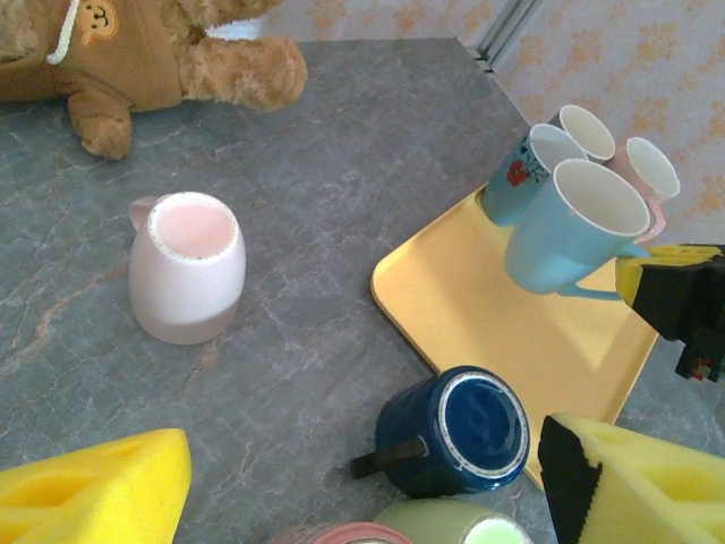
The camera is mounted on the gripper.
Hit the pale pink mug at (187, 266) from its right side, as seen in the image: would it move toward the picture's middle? no
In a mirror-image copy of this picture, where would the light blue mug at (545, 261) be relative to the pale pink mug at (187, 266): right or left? left
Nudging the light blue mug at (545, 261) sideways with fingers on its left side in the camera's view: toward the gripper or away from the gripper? away from the gripper
